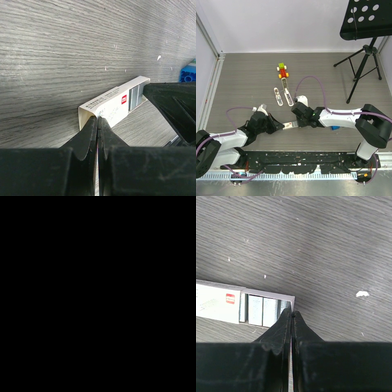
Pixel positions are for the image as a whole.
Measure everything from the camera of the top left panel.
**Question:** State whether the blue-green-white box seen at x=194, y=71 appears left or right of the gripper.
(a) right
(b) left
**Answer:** (a)

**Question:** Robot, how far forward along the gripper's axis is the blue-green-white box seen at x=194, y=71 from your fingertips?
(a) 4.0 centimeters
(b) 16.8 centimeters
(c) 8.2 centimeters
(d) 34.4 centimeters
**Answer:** (b)

